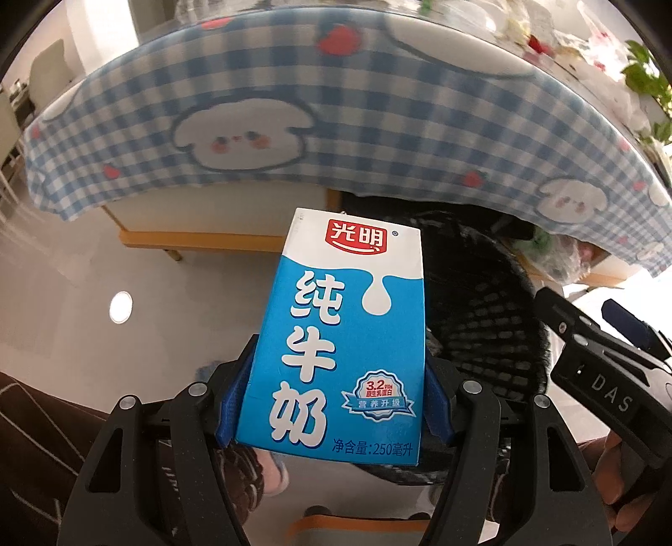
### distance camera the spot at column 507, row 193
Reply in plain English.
Estimated at 8 inches.

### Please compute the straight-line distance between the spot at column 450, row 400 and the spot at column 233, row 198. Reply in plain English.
approx 12 inches

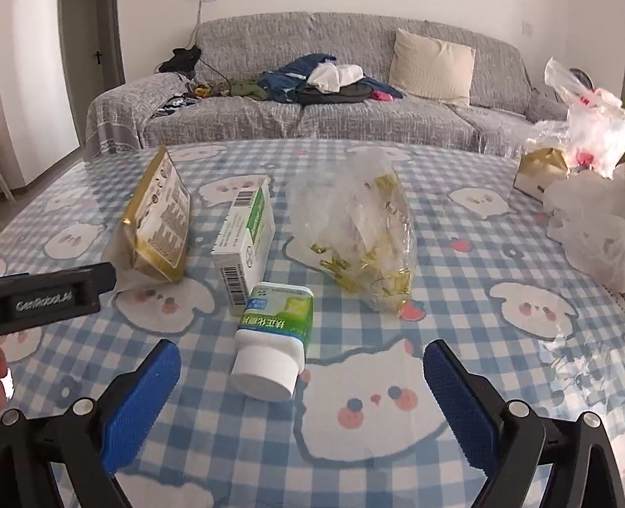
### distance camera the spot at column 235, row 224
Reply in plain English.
Estimated at 8 inches.

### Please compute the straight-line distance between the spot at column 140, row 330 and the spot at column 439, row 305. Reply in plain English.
approx 10 inches

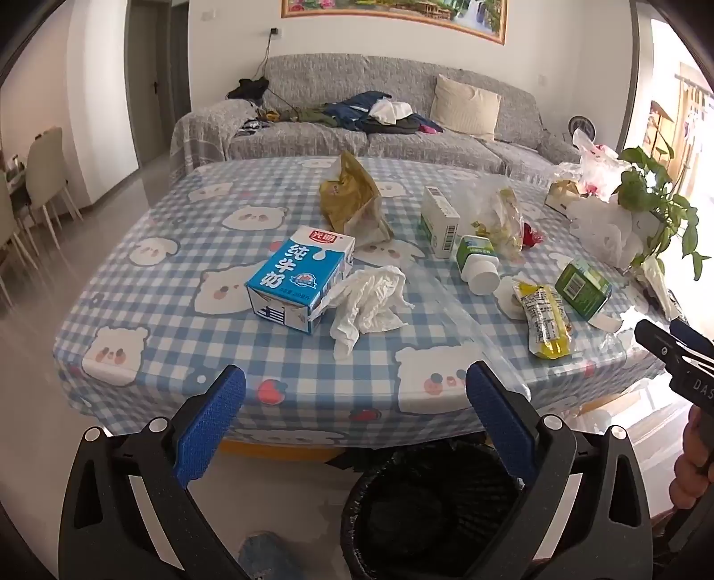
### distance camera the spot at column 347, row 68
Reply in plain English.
Estimated at 50 inches.

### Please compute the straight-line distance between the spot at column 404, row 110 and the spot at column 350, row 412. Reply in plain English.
approx 58 inches

